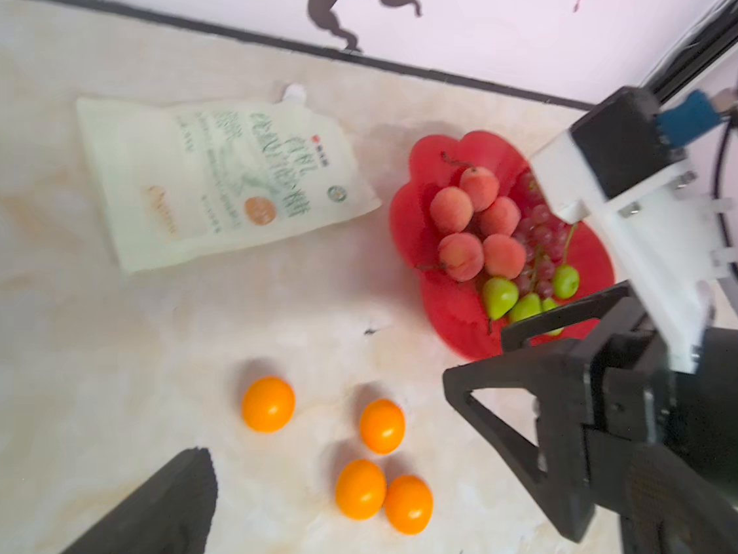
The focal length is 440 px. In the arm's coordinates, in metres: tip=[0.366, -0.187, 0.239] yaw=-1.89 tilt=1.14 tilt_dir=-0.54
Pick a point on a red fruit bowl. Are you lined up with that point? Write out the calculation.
Red fruit bowl: pixel (436, 162)
Where the gripper would land if lowered straight down: (245, 534)
Offset right in the image ≈ 0.113 m
Offset up in the image ≈ 0.286 m
Image right, in the arm's axes = (cos(yaw), sin(yaw)) = (cos(-1.89), sin(-1.89)) = (-0.314, -0.949)
Image up, in the arm's axes = (-sin(yaw), cos(yaw)) = (0.949, -0.314)
Move = offset right × image right + offset up × image up = 0.113 × (-0.314, -0.949) + 0.286 × (0.949, -0.314) = (0.236, -0.197) m
Target = tip + move = (0.366, -0.187) + (0.236, -0.197) = (0.602, -0.384) m
Distance to move = √(0.236² + (-0.197)²) = 0.307 m
Lined up (within 0.02 m)? 0.307 ≥ 0.02, so no
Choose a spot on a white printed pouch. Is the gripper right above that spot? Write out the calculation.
White printed pouch: pixel (218, 176)
Where the gripper would land if lowered straight down: (245, 534)
Offset right in the image ≈ -0.071 m
Offset up in the image ≈ 0.222 m
Image right, in the arm's axes = (cos(yaw), sin(yaw)) = (cos(-1.89), sin(-1.89)) = (-0.314, -0.949)
Image up, in the arm's axes = (-sin(yaw), cos(yaw)) = (0.949, -0.314)
Move = offset right × image right + offset up × image up = -0.071 × (-0.314, -0.949) + 0.222 × (0.949, -0.314) = (0.233, -0.002) m
Target = tip + move = (0.366, -0.187) + (0.233, -0.002) = (0.599, -0.189) m
Distance to move = √(0.233² + (-0.002)²) = 0.233 m
Lined up (within 0.02 m)? 0.233 ≥ 0.02, so no
